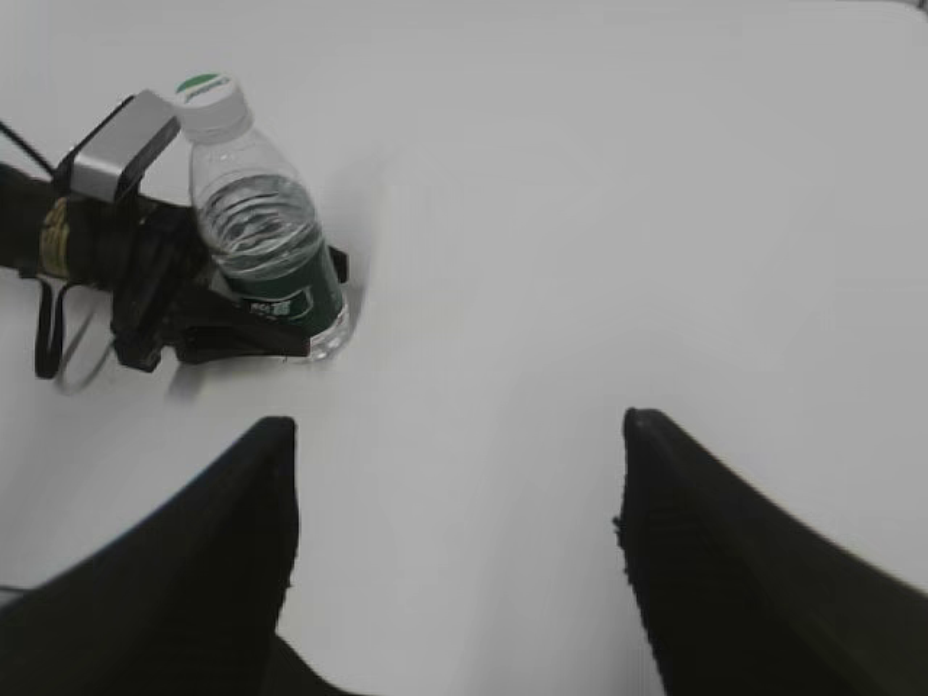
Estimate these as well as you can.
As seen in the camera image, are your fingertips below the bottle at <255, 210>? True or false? True.
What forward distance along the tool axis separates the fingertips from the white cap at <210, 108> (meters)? 0.230 m.
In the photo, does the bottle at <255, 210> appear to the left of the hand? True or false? True.
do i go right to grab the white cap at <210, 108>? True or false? False.
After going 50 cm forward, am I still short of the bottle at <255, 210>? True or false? False.
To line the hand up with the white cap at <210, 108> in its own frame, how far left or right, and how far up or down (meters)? Left 0.106 m; up 0.028 m.
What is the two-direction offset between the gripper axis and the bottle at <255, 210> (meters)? Left 0.095 m; down 0.022 m.
